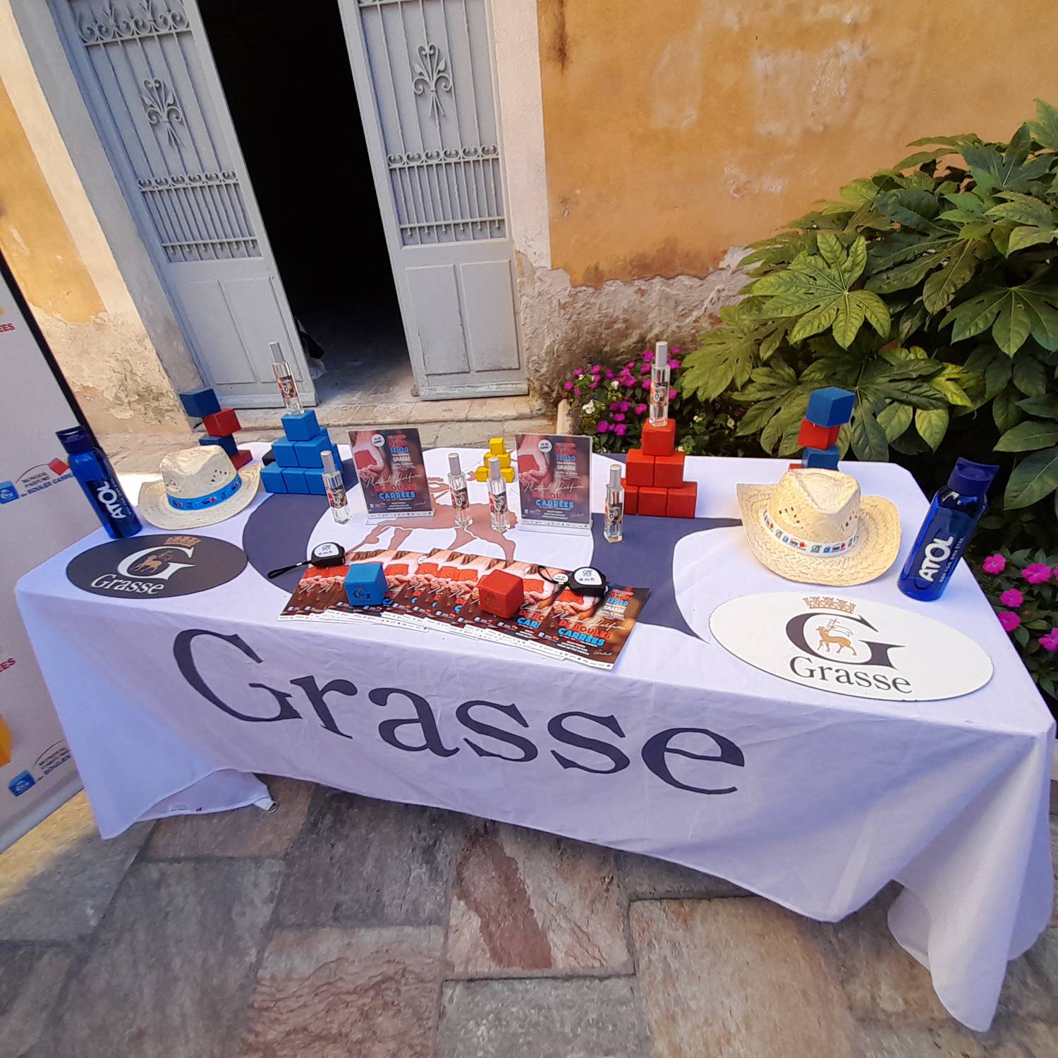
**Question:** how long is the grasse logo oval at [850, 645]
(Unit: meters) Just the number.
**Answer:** 0.47

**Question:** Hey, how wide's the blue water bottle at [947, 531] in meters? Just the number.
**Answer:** 0.08

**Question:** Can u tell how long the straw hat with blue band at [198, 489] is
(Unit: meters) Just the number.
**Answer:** 0.30

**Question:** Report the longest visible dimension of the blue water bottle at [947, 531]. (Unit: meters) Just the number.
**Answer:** 0.25

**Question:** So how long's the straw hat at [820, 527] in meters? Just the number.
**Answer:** 0.30

